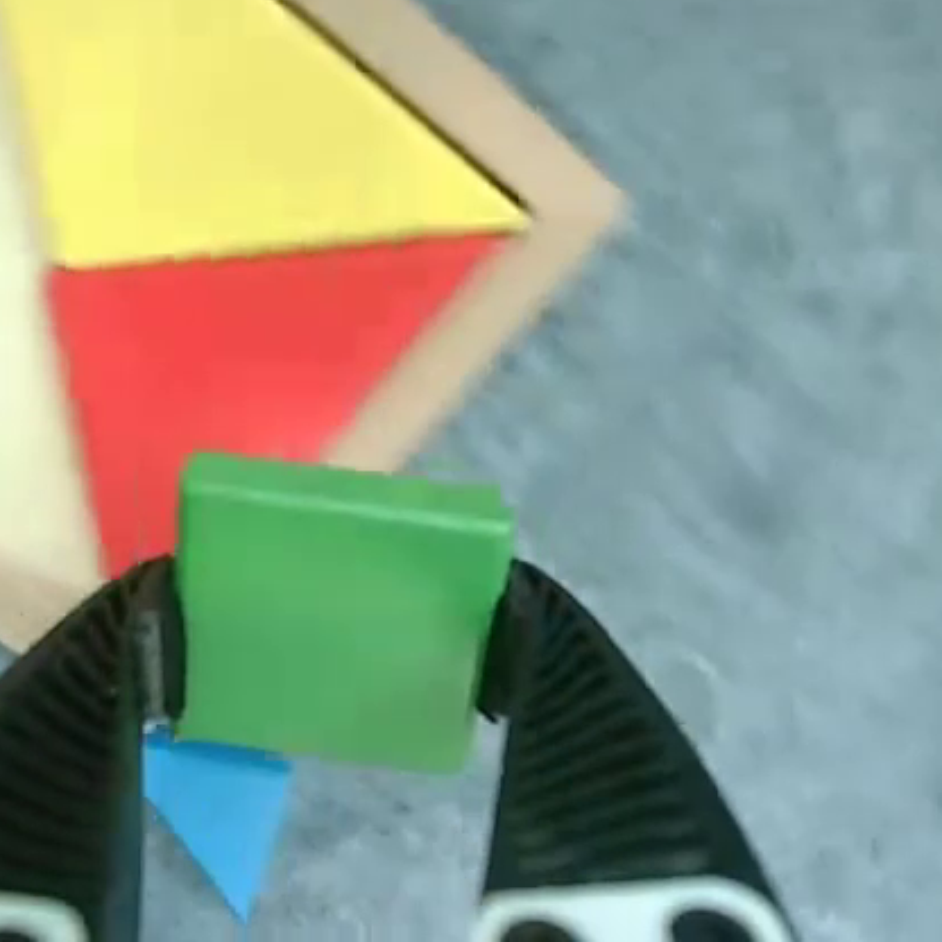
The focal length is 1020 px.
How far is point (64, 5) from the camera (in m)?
0.137
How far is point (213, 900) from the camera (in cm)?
20.5
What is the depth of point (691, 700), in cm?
18.8
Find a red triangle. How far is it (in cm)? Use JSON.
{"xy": [250, 367], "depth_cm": 15.6}
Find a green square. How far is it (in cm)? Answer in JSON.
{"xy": [340, 614], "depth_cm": 11.8}
